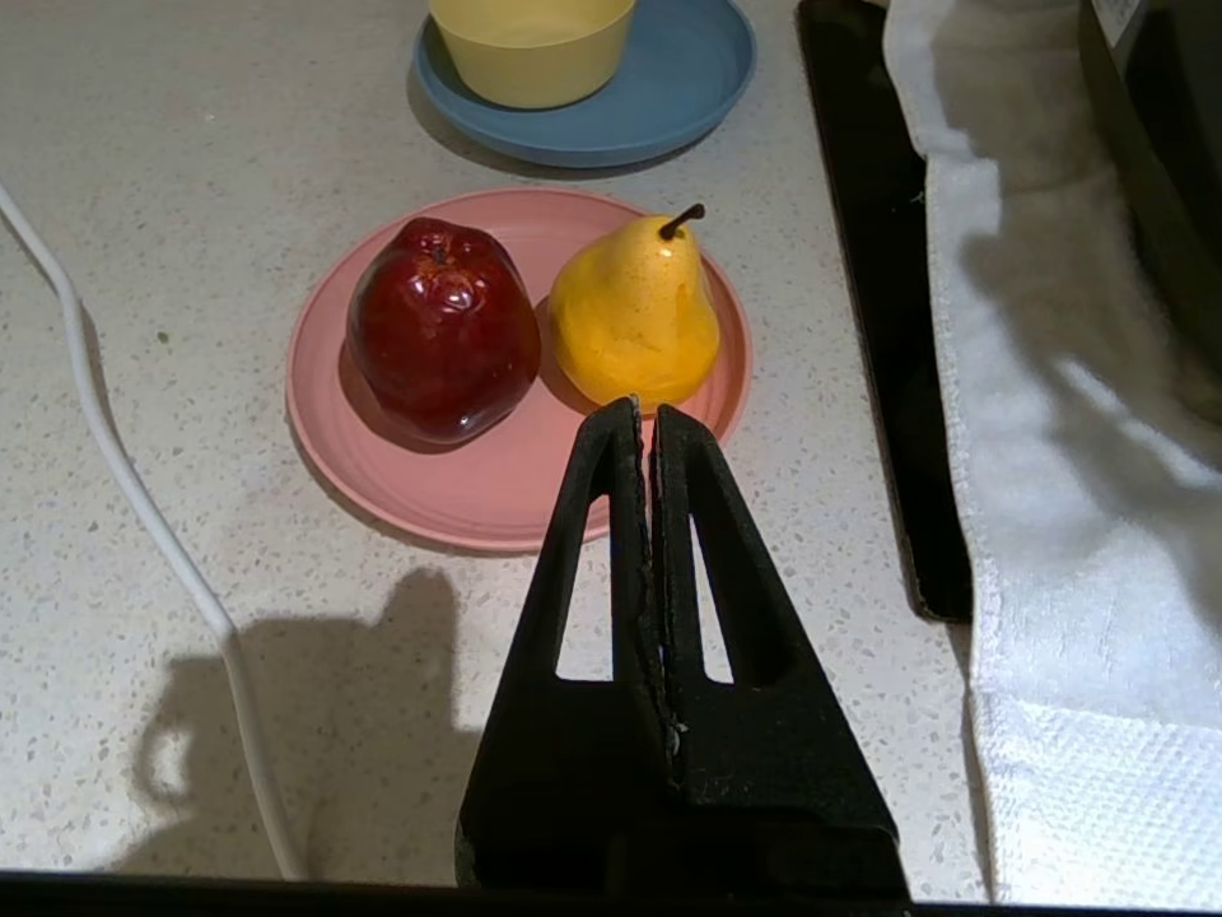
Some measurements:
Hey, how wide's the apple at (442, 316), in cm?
7.0 centimetres.
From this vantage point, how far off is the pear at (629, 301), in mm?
316 millimetres.
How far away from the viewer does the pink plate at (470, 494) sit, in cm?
35.0 centimetres.
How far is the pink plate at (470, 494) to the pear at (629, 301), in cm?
10.4 centimetres.
